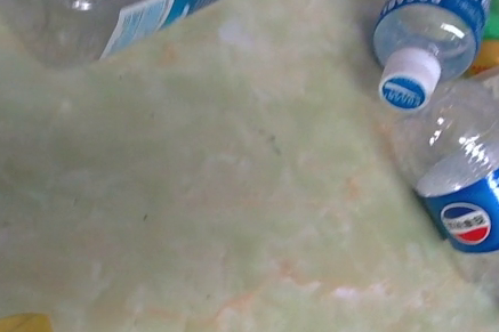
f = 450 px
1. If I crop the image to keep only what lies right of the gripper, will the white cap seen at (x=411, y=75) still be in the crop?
yes
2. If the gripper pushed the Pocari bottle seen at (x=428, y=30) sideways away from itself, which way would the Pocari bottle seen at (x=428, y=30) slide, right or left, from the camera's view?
right
